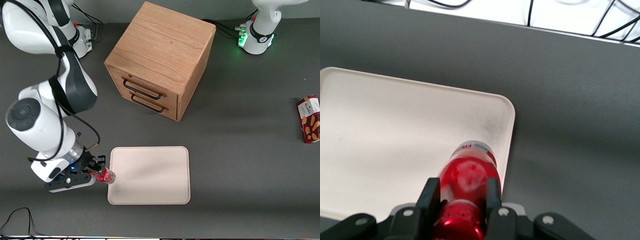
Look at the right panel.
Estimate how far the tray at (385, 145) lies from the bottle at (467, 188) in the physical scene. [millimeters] approximately 355 mm
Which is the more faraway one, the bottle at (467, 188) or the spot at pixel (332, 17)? the spot at pixel (332, 17)
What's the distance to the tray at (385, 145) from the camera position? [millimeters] approximately 467 mm
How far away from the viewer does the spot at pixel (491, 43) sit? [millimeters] approximately 465 mm
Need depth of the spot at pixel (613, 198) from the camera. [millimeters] approximately 448 mm
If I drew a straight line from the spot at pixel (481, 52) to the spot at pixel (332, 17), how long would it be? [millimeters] approximately 299 mm
